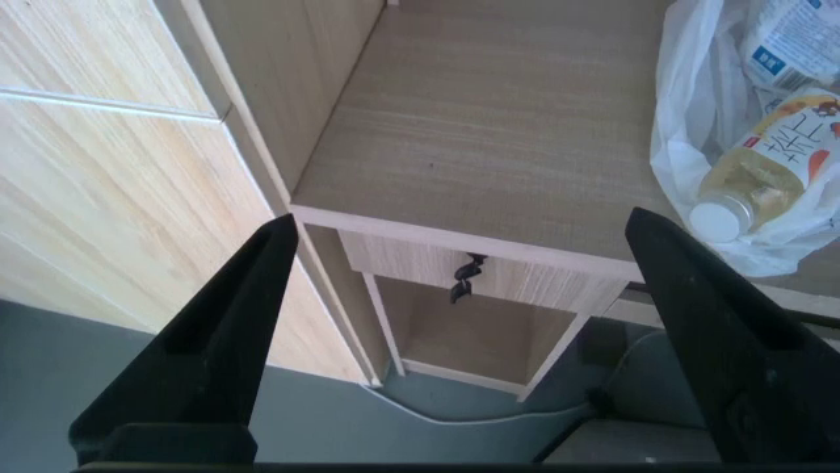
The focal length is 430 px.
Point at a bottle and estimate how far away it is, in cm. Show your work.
Position in the image: (754, 184)
Edge pixels: (743, 139), (797, 198)
Size in pixels = √((797 − 743)² + (198 − 139)²) = 80 px
True size ≈ 5.6 cm
Depth = focal length × true size ÷ size in pixels = 430 × 5.6 ÷ 80 = 30.1 cm
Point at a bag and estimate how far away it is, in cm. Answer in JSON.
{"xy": [706, 96], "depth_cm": 40.3}
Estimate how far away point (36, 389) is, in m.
1.019
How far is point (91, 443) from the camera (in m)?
0.066
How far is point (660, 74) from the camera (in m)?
0.402
